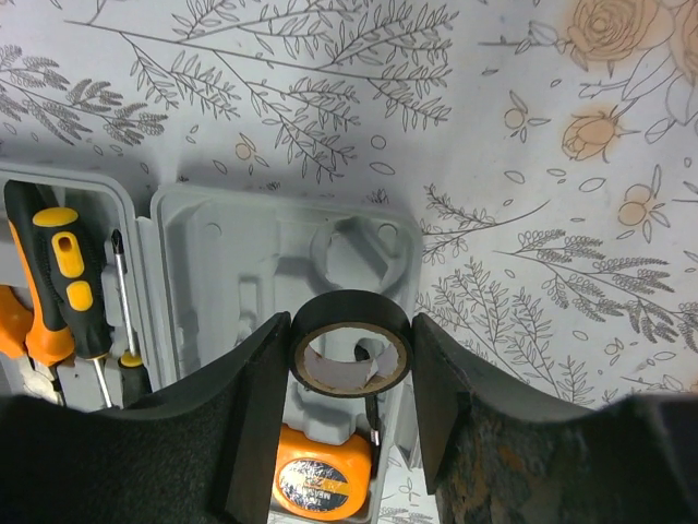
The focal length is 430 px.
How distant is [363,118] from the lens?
180 millimetres

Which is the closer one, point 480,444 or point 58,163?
point 480,444

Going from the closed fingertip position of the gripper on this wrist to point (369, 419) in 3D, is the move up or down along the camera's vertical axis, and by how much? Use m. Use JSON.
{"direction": "down", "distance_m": 0.064}

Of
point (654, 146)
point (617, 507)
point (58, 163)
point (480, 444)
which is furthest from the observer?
point (58, 163)

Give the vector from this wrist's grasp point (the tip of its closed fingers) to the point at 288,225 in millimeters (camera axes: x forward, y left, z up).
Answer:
(53, 30, 38)

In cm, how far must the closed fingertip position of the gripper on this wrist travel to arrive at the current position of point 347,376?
2.0

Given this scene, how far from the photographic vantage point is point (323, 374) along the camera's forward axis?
0.15 m

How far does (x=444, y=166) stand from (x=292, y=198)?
0.07 metres

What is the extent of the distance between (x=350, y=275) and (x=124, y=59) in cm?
13.9

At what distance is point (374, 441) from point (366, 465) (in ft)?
0.04

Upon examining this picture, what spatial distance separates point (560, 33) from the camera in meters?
0.15

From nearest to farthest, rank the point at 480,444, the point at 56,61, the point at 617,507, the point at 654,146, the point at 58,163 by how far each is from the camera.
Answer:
the point at 617,507 < the point at 480,444 < the point at 654,146 < the point at 56,61 < the point at 58,163

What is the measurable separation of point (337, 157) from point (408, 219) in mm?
42

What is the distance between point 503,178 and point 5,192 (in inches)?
8.99

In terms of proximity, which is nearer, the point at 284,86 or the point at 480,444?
the point at 480,444

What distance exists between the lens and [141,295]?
211 mm

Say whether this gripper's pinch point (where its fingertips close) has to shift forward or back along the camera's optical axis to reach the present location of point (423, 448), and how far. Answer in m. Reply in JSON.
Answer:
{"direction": "back", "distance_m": 0.029}

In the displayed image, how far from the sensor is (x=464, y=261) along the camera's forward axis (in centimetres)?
19.8

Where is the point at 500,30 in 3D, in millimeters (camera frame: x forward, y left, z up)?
(158, -55, 89)

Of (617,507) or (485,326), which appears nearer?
(617,507)

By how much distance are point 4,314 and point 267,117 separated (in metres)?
0.19

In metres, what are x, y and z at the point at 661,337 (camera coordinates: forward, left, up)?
(0.197, -0.144, -0.033)

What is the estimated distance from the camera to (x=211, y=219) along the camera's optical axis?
209 mm

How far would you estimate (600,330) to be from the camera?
0.658 feet

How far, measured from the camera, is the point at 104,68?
0.624 ft

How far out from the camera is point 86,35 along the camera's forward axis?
186 millimetres

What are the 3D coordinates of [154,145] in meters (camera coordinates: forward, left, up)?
(0.201, 0.094, 0.058)
